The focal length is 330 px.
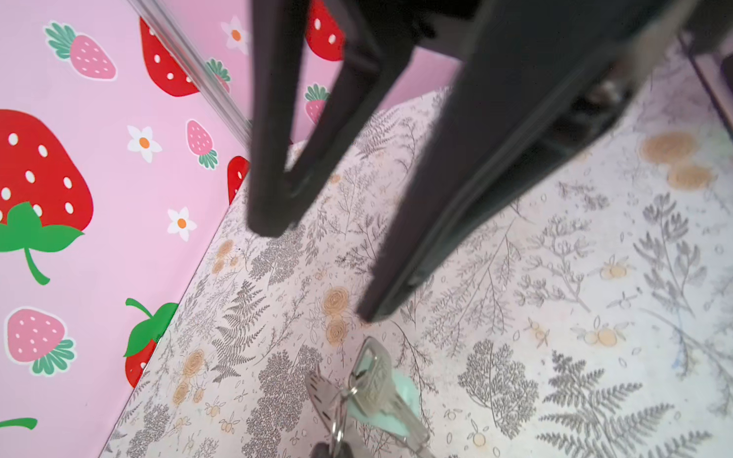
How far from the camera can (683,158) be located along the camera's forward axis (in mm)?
336

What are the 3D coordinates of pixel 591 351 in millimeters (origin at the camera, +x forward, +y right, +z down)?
(265, 172, 90)

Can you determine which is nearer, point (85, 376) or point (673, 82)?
point (673, 82)

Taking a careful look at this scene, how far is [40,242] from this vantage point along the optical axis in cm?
43.0

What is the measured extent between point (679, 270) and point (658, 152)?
0.12 meters

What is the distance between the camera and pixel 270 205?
0.09 m

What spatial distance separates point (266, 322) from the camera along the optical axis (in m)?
0.43

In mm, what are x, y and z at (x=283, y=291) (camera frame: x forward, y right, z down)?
(458, -121, 86)

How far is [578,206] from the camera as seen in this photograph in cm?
34.9

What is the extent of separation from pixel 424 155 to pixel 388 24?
6.0cm

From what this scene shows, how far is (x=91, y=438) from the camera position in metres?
0.43

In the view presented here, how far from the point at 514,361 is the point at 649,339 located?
90mm

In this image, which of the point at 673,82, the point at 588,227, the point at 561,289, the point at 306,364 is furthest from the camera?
the point at 673,82

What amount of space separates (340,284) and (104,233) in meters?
0.41

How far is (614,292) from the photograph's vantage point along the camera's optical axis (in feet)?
0.94

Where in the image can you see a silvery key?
(373, 385)

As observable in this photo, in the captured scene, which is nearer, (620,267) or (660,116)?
(620,267)

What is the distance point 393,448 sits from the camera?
0.27 meters
